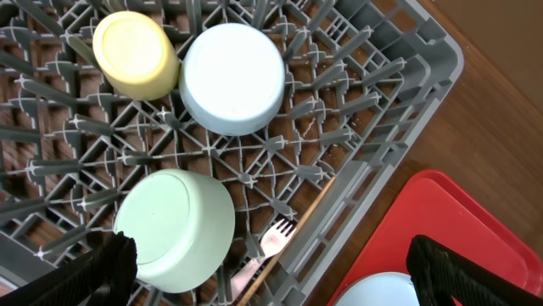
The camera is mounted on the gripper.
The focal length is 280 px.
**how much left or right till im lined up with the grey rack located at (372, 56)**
14 cm to the right

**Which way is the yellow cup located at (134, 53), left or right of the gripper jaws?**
left

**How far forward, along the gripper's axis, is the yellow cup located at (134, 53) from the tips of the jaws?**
16 cm

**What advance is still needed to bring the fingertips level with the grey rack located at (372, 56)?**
34 cm

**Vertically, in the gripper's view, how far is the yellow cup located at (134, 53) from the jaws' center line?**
5 cm up

